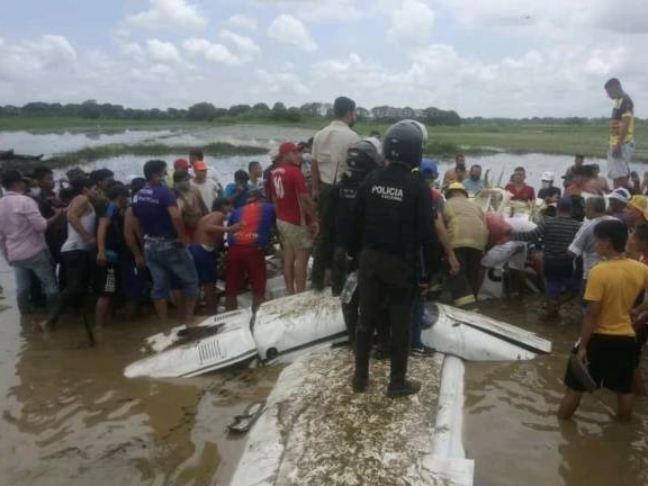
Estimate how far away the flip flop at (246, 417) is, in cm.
468.4
